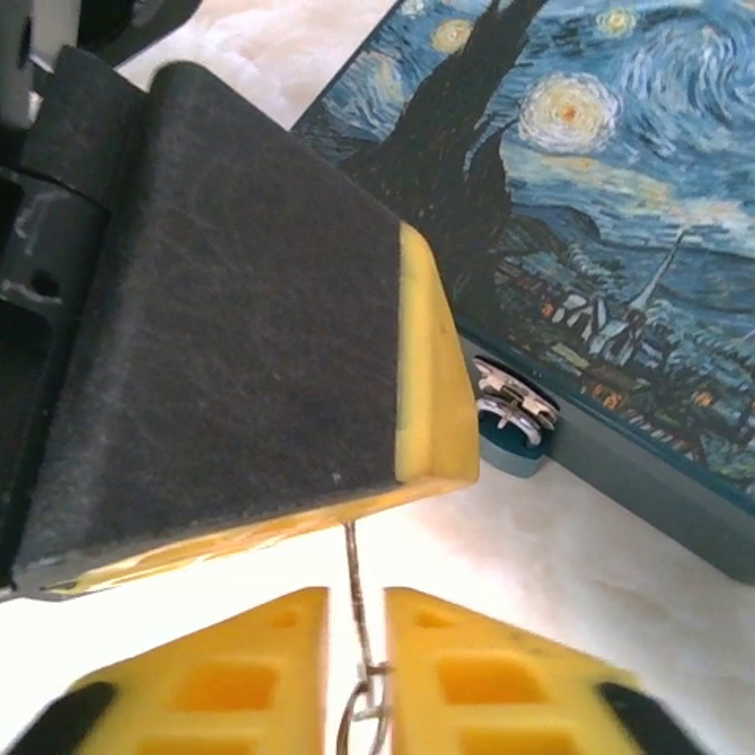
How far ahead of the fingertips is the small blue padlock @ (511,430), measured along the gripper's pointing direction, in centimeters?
approx. 8.4 cm
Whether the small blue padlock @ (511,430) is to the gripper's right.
yes
